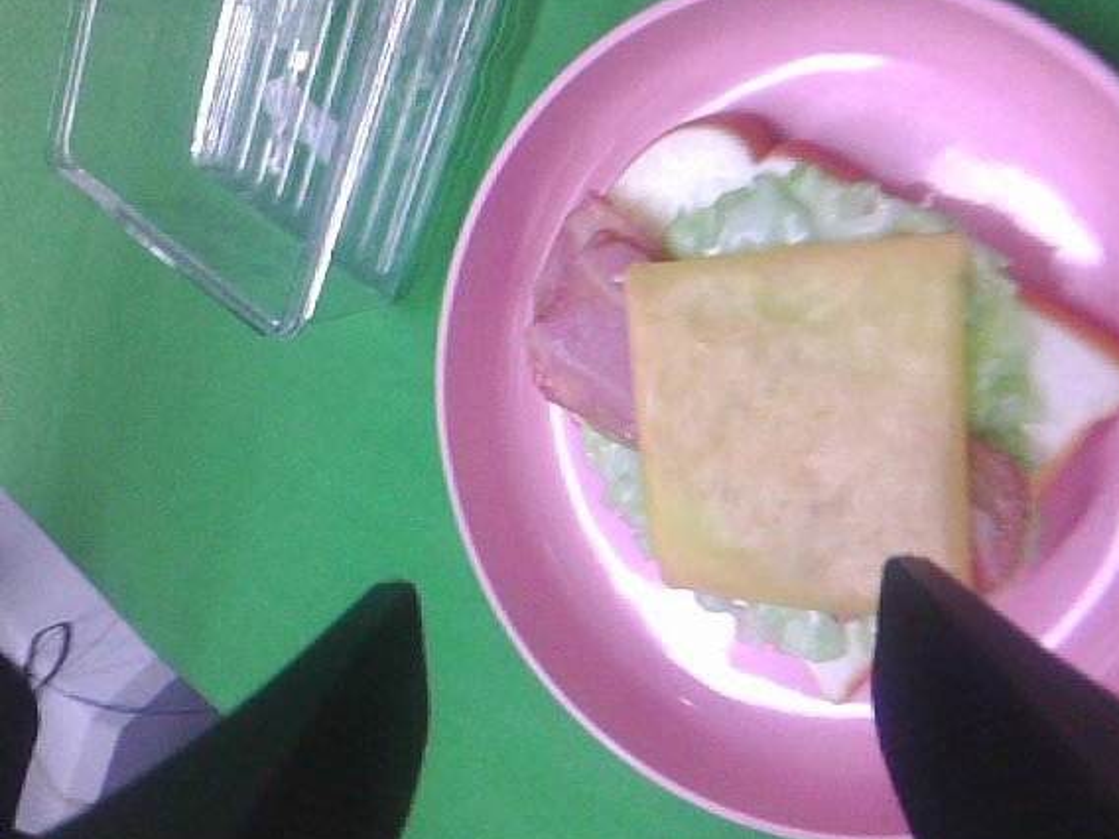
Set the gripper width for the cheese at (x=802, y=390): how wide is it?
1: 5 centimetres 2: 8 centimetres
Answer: 2: 8 centimetres
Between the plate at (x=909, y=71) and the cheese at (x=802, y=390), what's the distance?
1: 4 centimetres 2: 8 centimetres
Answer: 2: 8 centimetres
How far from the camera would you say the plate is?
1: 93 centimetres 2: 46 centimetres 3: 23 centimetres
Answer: 3: 23 centimetres
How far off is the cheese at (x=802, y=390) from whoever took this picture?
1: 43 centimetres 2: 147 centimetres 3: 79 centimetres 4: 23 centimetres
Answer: 4: 23 centimetres
